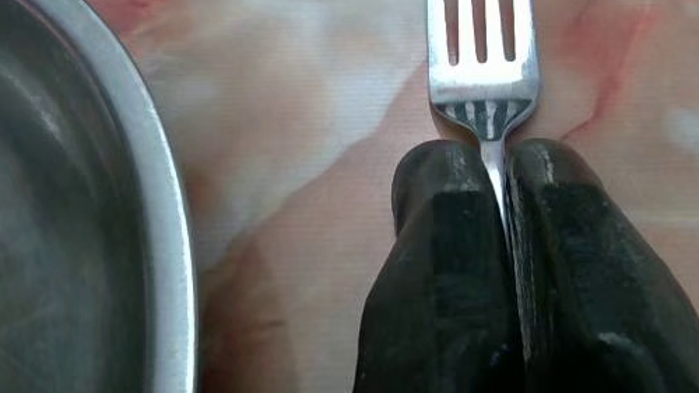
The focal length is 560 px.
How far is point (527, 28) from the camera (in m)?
0.112
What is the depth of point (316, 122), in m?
0.118
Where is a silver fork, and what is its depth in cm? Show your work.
Location: (489, 97)
Endpoints: (430, 70), (537, 66)
Size in pixels = sqrt((537 - 430)**2 + (70 - 66)**2) = 107 px
Actual size ~ 2.2 cm
Distance = focal length * actual size / size in pixels = 560 * 2.2 / 107 = 11.5 cm
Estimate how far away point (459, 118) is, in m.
0.111
